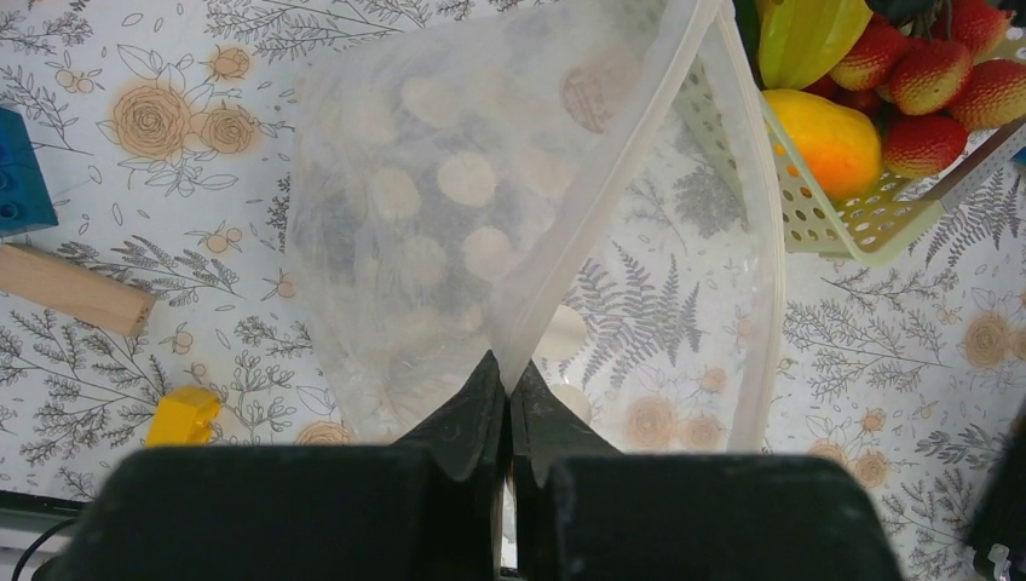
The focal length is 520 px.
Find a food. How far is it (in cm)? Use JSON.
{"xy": [928, 138], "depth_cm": 30.1}
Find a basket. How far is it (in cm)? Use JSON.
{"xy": [874, 233], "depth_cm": 30.9}
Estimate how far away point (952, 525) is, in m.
0.413
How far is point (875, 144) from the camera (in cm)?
31.7
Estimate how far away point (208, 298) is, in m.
0.308
